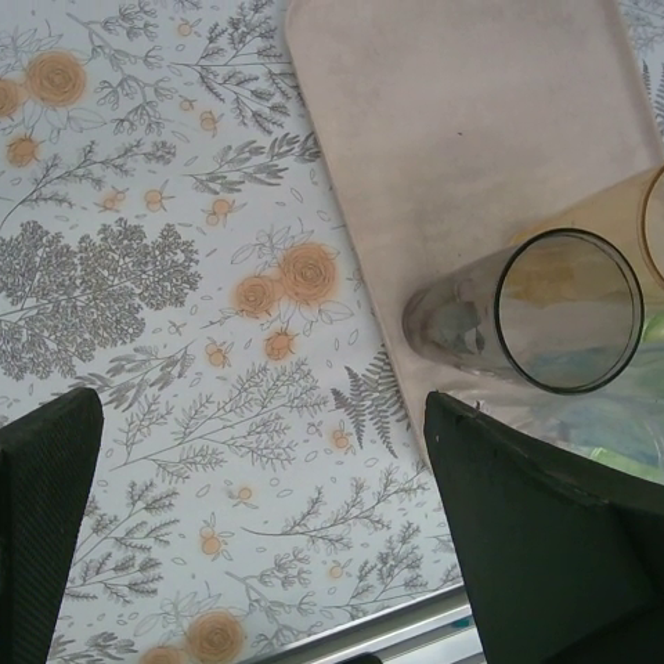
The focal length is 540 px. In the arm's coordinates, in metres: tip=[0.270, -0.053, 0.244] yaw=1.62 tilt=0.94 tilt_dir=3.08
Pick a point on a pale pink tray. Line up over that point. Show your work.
Pale pink tray: at (469, 116)
Where the gripper would land: (216, 379)
Gap right in the image ≈ 0.193 m
Gap up in the image ≈ 0.199 m
Image right, in the arm's axes = (cos(yaw), sin(yaw)) = (cos(1.62), sin(1.62)) = (-0.049, 0.999)
Image up, in the arm's axes = (-sin(yaw), cos(yaw)) = (-0.999, -0.049)
Move = gap right × image right + gap up × image up = 0.193 × (-0.049, 0.999) + 0.199 × (-0.999, -0.049) = (-0.208, 0.183) m
Target = tip + move = (0.270, -0.053) + (-0.208, 0.183) = (0.062, 0.130) m
Length of the move = √((-0.208)² + 0.183²) = 0.277 m
Already lined up (within 0.02 m)? 0.277 ≥ 0.02, so no
